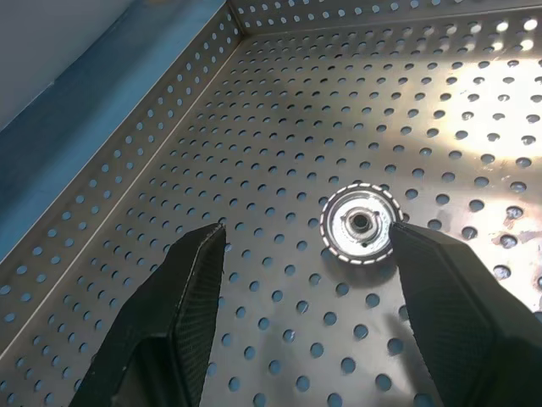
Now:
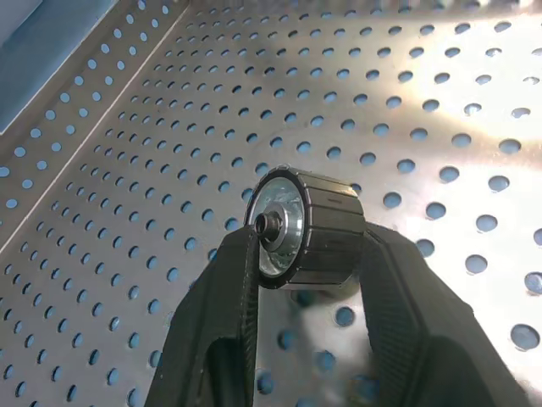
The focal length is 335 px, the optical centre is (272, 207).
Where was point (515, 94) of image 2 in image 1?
[499, 108]
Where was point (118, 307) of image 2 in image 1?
hidden
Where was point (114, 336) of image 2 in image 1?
hidden
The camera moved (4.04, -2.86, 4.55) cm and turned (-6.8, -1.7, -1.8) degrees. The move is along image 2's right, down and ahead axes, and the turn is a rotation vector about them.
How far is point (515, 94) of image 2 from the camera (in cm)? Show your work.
In image 1: (499, 108)
Lens distortion: small
Corrected for the turn = (499, 108) rotated by (6.8, 1.7, 1.8) degrees = (528, 68)
Shift in y = 68 - 94 = -26 px
Pixels from centre = 68 - 207 = -139 px
Depth = (focal length × move down - pixels from centre × move ahead) / shift = (335 × (-2.86) - (-139) × 4.55) / (-26) = (-958.1 - (-632.45)) / (-26) = -325.65 / (-26) = 12.5 cm
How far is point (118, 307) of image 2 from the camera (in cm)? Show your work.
In image 1: hidden, so can't triangulate
Depth ≈ 15.4 cm
